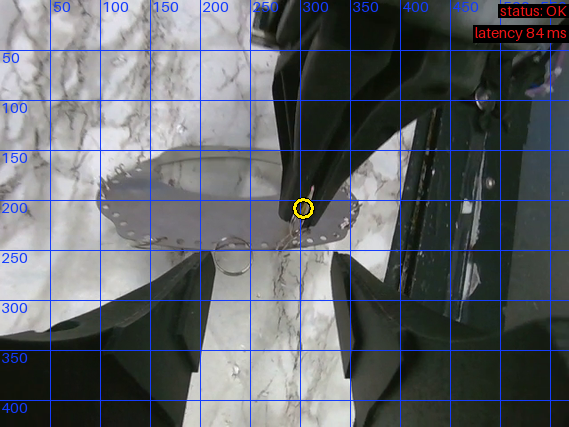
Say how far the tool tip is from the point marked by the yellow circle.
The fingertips are 4.7 cm from the point marked by the yellow circle.
